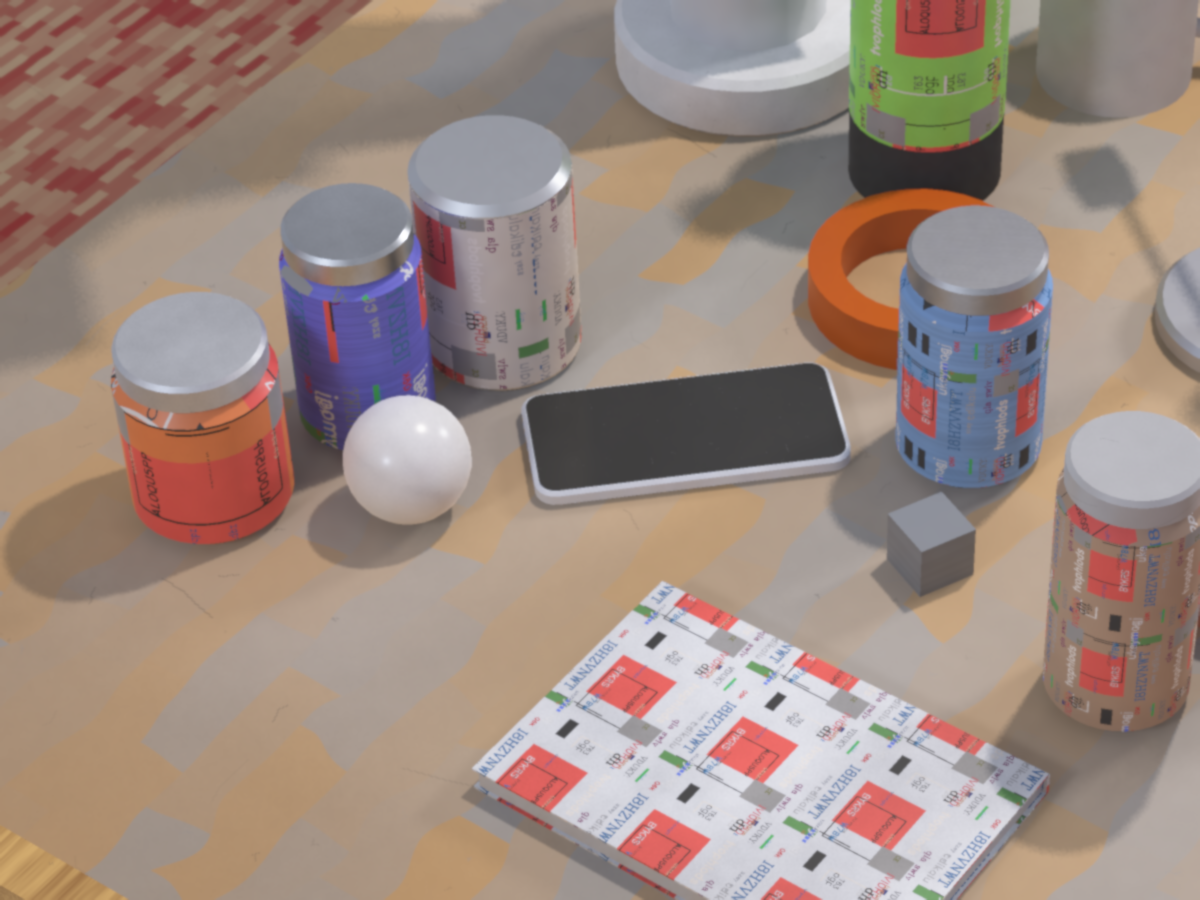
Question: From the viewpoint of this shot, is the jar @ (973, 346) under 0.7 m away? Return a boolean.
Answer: false

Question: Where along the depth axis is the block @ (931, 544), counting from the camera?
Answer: 1.39 m

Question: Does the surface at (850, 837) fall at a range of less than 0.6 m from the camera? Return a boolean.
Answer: false

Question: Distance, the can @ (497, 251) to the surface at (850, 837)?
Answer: 0.33 m

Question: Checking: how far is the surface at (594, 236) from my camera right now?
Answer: 1.60 m

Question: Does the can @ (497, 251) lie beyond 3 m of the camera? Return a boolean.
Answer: false

